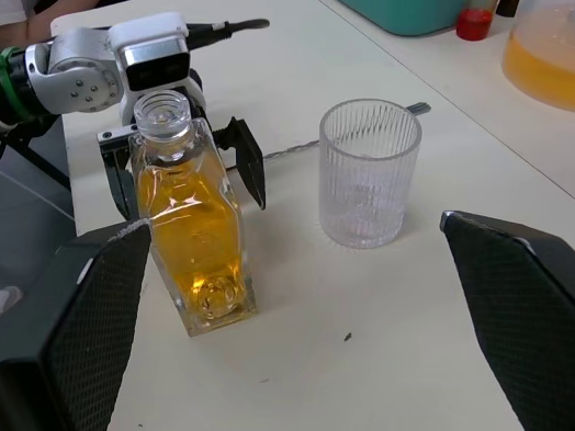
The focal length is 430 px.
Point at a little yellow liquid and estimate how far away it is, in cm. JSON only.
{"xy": [555, 61], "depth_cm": 41.6}
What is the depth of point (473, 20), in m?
0.528
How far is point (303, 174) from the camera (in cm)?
40.2
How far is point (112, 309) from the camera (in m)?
0.078
